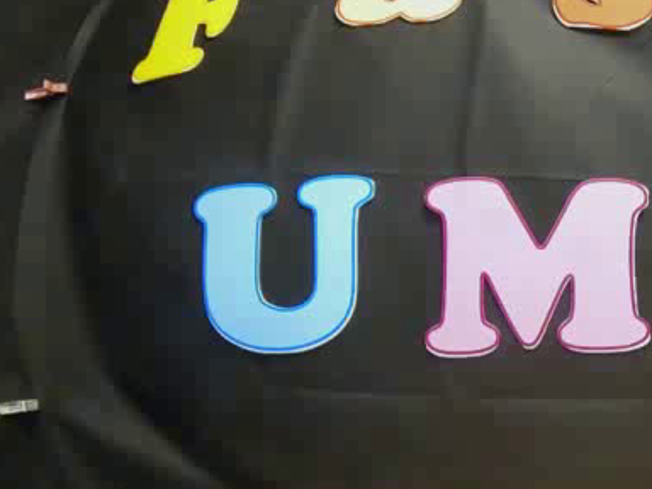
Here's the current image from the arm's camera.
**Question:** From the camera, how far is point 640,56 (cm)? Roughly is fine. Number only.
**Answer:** 83

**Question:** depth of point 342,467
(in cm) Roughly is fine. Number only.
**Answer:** 91

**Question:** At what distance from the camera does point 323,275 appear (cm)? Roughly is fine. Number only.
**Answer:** 94

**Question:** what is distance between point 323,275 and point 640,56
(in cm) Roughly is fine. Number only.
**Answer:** 70

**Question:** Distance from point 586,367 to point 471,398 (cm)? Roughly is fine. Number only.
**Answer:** 20

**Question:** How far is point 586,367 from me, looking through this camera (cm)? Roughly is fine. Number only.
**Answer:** 78

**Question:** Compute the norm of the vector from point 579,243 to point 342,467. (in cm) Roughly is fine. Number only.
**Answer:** 59

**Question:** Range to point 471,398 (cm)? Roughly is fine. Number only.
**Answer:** 83

